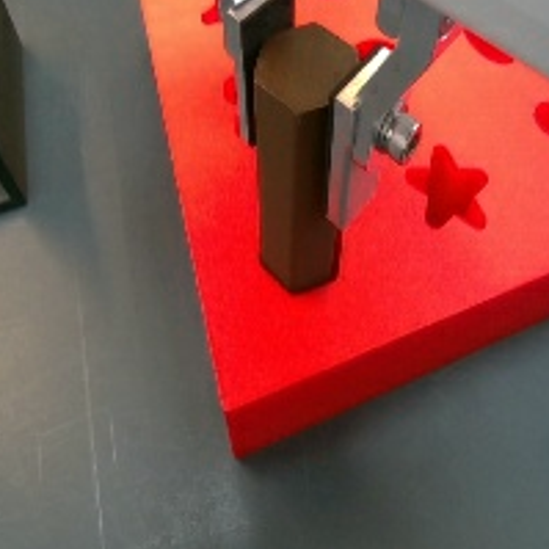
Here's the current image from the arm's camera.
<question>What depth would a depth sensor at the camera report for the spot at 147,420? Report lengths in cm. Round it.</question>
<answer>20 cm.</answer>
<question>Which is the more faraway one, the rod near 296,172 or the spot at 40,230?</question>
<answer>The spot at 40,230.</answer>
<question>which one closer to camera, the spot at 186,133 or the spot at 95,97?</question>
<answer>The spot at 186,133.</answer>
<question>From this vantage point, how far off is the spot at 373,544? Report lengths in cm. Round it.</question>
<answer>18 cm.</answer>
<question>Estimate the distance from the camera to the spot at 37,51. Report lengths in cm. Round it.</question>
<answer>31 cm.</answer>
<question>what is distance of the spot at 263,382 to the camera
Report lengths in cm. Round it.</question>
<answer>16 cm.</answer>
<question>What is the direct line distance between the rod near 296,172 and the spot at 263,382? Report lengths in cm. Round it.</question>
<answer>6 cm.</answer>
